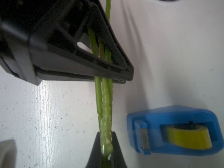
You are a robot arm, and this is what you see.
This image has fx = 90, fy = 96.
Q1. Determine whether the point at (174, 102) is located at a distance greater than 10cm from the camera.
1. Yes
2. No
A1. 1

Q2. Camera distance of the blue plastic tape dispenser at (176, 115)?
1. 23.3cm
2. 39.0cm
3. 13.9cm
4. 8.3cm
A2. 3

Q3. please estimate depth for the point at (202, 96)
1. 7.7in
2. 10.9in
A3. 1

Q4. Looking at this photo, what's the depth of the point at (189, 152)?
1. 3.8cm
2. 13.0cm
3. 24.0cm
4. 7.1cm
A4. 2

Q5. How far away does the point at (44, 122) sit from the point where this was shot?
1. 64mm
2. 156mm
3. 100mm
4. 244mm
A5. 2

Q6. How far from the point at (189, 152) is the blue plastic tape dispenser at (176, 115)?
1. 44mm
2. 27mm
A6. 1

